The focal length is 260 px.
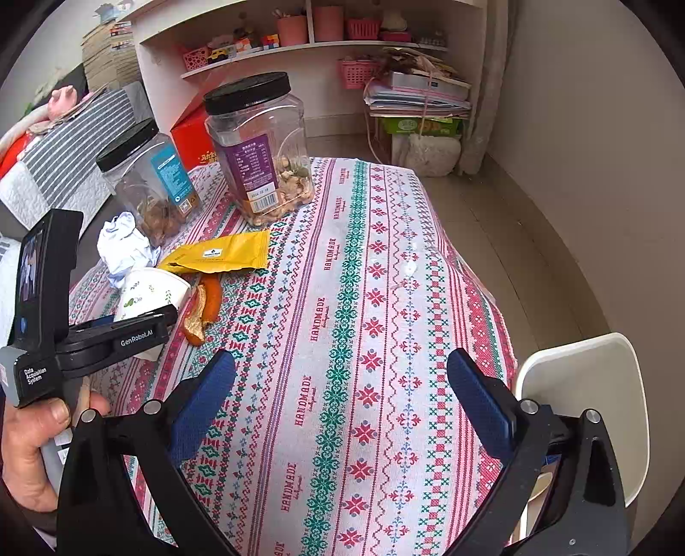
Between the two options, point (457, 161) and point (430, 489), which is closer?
point (430, 489)

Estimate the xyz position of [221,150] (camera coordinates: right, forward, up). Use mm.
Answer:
(-126, 228, 133)

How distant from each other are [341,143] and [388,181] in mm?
784

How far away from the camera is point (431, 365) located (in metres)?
0.195

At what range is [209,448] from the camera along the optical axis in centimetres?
15.8

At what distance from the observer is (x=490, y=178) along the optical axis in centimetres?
78.1

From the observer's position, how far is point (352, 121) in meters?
1.008

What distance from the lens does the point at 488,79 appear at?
0.506m

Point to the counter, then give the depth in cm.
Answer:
(364, 300), 22.9 cm

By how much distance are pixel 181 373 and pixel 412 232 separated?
0.890 ft

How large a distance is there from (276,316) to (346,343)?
0.070 meters

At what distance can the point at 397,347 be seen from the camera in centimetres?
20.7

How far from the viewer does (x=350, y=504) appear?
13.3 centimetres

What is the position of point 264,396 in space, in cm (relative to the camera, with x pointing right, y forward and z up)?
(-6.2, 18.7, -9.2)

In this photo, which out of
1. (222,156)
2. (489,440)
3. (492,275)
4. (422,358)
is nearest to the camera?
(489,440)

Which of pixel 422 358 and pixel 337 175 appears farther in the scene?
pixel 337 175

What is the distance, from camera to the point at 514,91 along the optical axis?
53.1 centimetres

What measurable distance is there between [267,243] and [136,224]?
0.185 meters
